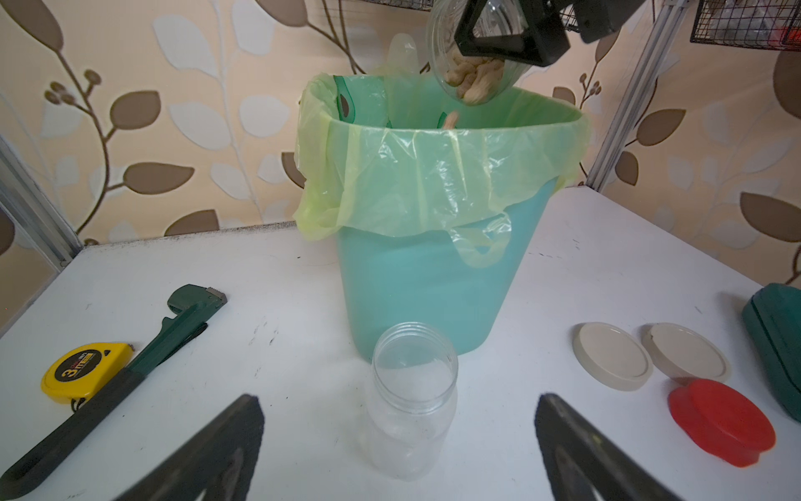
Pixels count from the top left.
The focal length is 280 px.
The jar at pixel (410, 397) is located 4.0 inches from the end effector's fingertips.
Measured sideways from the fingers, the position of the mint-green bin at pixel (429, 201) is 0.7 inches right.
The mint-green bin at pixel (429, 201) lies at roughly 6.6 inches from the camera.
For the TCP to aim directly at the red lid at pixel (721, 420), the required in-plane correction is 12.4 inches right and 6.8 inches down.
The fingertips would draw level with the red lid at pixel (721, 420) after a forward move of 4.3 inches.
In the wrist camera frame, the gripper points at the mint-green bin at pixel (429, 201) by going up.
